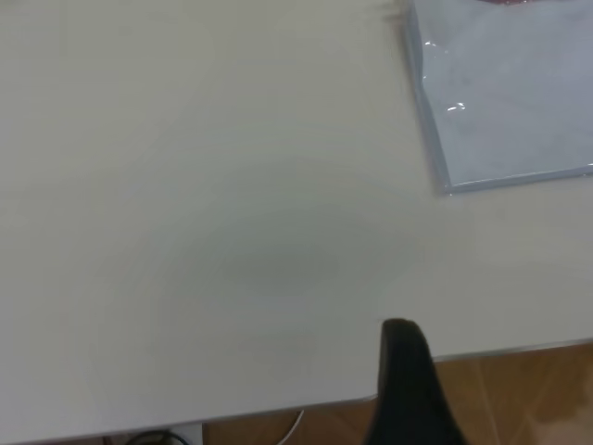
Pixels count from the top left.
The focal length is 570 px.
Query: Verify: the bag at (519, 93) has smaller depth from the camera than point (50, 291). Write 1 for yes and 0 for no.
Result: 0
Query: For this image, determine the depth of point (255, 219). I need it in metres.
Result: That's 0.526 m.
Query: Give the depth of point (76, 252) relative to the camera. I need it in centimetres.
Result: The camera is 50.8 cm from point (76, 252).
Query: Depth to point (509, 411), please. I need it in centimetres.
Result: Looks like 132.4 cm.
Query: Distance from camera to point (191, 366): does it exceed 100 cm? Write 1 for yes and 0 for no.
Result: 0
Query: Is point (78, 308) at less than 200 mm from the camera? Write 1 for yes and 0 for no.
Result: 0
